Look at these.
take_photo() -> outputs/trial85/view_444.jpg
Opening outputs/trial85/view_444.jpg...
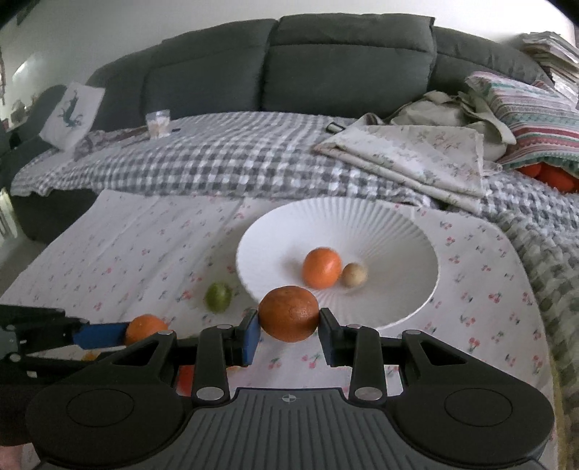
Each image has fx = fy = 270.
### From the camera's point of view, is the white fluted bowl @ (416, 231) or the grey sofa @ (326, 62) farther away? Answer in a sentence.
Between the grey sofa @ (326, 62) and the white fluted bowl @ (416, 231), the greater distance from the camera belongs to the grey sofa.

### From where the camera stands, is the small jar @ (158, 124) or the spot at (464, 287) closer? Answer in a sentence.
In this photo, of the small jar @ (158, 124) and the spot at (464, 287), the one closer to the camera is the spot at (464, 287).

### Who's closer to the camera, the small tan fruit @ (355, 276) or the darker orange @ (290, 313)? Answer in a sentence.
Of the two, the small tan fruit @ (355, 276) and the darker orange @ (290, 313), the one nearest the camera is the darker orange.

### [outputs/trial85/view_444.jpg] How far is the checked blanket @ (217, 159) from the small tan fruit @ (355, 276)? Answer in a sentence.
The direct distance between the checked blanket @ (217, 159) and the small tan fruit @ (355, 276) works out to 351 mm.

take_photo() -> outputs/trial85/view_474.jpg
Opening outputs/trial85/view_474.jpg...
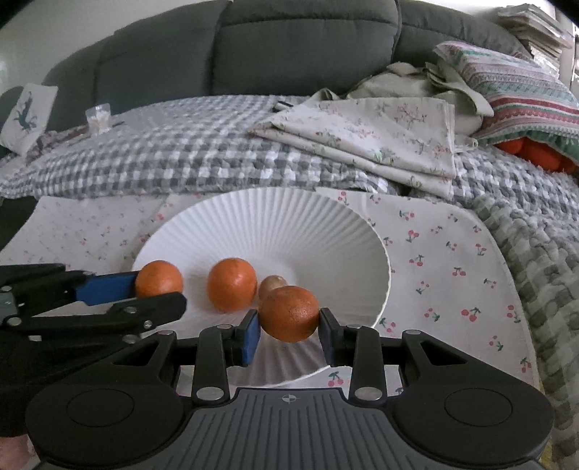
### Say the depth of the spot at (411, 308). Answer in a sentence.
The scene depth at the spot at (411, 308) is 209 mm.

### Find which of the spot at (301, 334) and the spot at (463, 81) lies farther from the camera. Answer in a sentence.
Of the spot at (301, 334) and the spot at (463, 81), the more remote from the camera is the spot at (463, 81).

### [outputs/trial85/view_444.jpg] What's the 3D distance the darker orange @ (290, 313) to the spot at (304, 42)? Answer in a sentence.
The darker orange @ (290, 313) and the spot at (304, 42) are 992 mm apart.

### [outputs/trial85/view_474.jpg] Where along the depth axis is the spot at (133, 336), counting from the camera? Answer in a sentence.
The estimated depth of the spot at (133, 336) from the camera is 107 mm.

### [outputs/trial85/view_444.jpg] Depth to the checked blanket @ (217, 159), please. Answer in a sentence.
The depth of the checked blanket @ (217, 159) is 479 mm.

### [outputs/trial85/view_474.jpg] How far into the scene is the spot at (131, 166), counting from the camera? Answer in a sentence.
The spot at (131, 166) appears at a camera distance of 378 mm.

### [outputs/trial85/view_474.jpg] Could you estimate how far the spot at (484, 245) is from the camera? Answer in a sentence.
The distance between the lens and the spot at (484, 245) is 229 mm.

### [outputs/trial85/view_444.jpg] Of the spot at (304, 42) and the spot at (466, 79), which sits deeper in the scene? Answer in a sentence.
Between the spot at (466, 79) and the spot at (304, 42), the one that lies farther from the camera is the spot at (304, 42).

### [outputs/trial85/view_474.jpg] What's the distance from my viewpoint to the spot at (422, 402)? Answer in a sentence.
From the lens, the spot at (422, 402) is about 49 mm away.

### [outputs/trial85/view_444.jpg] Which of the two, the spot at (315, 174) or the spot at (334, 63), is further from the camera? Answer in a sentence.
As for the spot at (315, 174) and the spot at (334, 63), the farther away is the spot at (334, 63).

